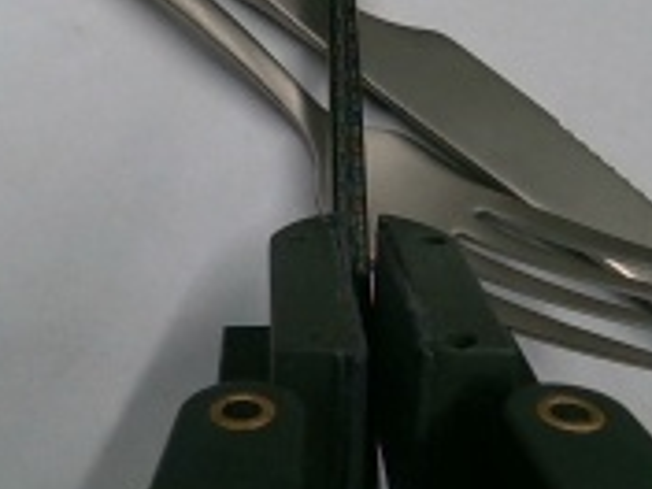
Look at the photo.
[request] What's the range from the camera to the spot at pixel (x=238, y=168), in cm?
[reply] About 12.9 cm.
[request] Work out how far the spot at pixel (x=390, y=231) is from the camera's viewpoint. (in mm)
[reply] It's about 101 mm away.
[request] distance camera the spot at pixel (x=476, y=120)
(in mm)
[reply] 136 mm, roughly.
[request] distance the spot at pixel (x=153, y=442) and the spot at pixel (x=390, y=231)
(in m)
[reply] My estimate is 0.043 m.
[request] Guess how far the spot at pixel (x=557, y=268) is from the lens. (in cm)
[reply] Around 12.4 cm.
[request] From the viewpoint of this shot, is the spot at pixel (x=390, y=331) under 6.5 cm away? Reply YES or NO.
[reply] NO
